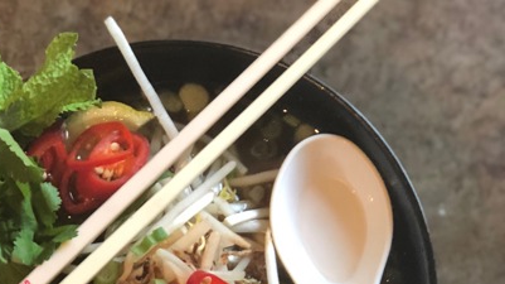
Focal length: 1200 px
From where the picture was taken, the fresh herb garnish at [1, 184] is about 43 cm away.
The object referred to as the mint leaf at [51, 91] is roughly 4 cm long.
The distance from the camera to the mint leaf at [51, 91] comes out to 44 cm.
